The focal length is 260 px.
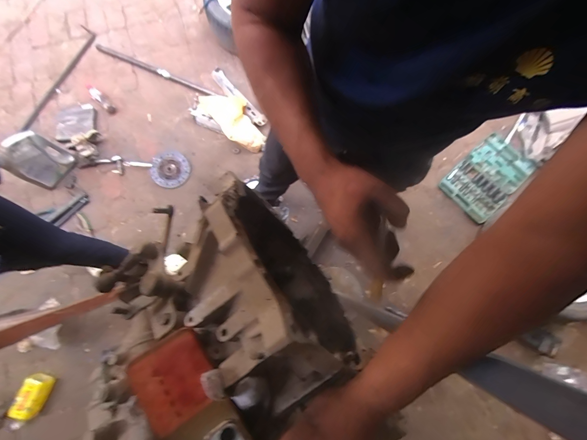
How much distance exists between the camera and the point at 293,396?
293 millimetres

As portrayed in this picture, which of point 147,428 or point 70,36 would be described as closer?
point 147,428

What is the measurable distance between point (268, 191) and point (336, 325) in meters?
0.787

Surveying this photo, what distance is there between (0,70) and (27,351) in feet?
4.928

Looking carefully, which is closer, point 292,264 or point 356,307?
point 292,264

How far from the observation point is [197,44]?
1713 mm

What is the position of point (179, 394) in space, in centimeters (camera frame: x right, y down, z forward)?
(-11.8, 18.1, 26.9)

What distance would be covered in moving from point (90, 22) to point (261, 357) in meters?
2.424

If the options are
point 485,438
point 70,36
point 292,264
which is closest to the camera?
point 292,264

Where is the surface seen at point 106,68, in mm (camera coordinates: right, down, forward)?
(-1133, -918, 1575)

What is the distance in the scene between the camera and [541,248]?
24.4 cm

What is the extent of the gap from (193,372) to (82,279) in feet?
4.447

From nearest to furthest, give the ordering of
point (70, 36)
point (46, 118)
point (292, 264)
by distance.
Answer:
point (292, 264), point (46, 118), point (70, 36)

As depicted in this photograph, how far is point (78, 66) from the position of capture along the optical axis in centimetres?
153.1

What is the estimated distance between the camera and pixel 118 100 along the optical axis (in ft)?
4.943

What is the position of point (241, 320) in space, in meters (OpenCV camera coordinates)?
(-0.055, 0.107, 0.276)

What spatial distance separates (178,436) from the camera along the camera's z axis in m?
0.261

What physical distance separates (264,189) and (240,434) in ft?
3.158

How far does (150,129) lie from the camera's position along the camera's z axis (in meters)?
1.463

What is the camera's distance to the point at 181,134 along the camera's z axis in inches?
58.56

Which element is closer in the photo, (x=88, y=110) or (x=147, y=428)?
(x=147, y=428)

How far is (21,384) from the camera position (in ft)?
3.643

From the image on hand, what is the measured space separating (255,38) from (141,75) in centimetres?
166.1
